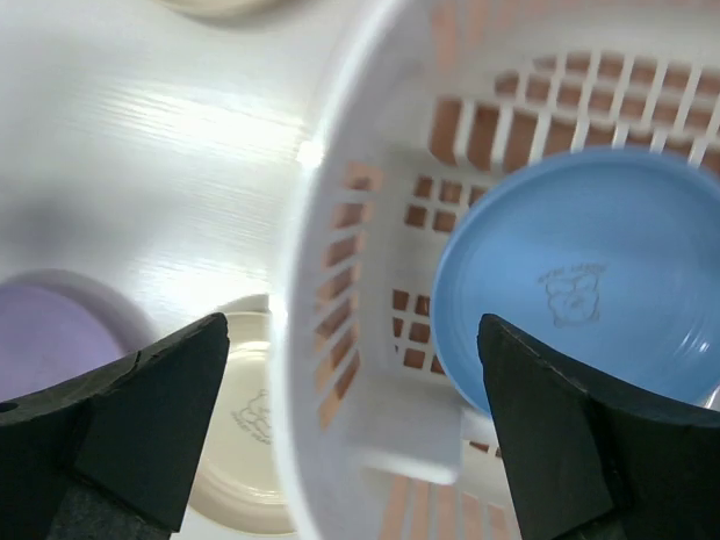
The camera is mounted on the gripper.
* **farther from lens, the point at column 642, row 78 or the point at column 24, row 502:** the point at column 642, row 78
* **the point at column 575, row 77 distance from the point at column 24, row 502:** 36 centimeters
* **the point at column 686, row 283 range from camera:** 29 centimeters
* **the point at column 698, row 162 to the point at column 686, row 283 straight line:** 9 centimeters
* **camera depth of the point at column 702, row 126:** 30 centimeters
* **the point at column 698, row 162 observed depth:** 31 centimeters
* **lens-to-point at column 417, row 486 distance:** 32 centimeters
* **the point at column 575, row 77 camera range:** 31 centimeters
